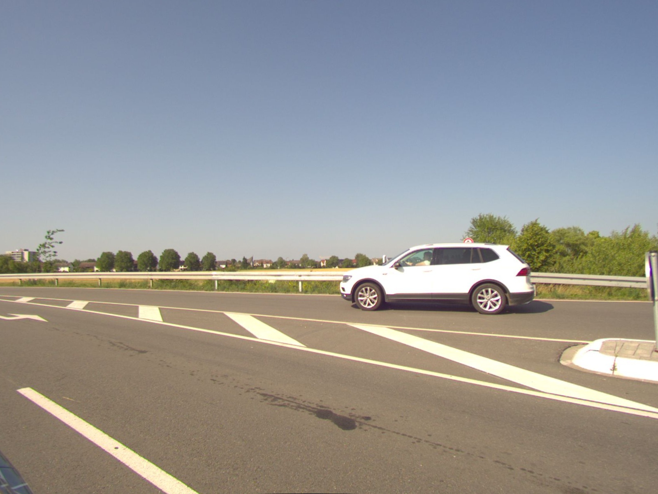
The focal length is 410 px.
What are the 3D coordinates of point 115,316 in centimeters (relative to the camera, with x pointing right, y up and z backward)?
(-521, -165, -980)

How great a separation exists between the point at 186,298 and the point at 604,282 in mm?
13074

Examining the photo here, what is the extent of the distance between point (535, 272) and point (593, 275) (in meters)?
4.60

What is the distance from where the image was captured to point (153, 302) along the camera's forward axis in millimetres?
12955

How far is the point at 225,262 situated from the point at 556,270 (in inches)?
1302

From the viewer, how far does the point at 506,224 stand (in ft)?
206

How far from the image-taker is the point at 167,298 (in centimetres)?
1443

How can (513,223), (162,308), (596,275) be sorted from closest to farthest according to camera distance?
(162,308) < (596,275) < (513,223)

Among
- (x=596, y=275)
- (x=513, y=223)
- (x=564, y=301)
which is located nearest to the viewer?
(x=564, y=301)

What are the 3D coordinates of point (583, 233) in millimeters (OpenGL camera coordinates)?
(48564, 2545, -80717)

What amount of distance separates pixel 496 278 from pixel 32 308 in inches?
508

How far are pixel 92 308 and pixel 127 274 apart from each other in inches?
338

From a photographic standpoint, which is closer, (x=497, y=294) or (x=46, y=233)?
(x=497, y=294)

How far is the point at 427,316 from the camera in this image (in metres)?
9.29

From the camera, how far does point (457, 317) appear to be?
29.9ft

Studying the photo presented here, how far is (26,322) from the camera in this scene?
925 centimetres

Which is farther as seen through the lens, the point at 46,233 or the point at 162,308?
the point at 46,233

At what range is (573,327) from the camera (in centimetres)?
757

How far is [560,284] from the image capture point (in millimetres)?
9006

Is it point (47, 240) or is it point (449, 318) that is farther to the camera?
point (47, 240)

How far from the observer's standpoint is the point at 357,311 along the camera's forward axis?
1035 centimetres

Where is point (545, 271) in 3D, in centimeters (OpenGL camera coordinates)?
(468, -51, -908)

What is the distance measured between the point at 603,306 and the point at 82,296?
17436 mm
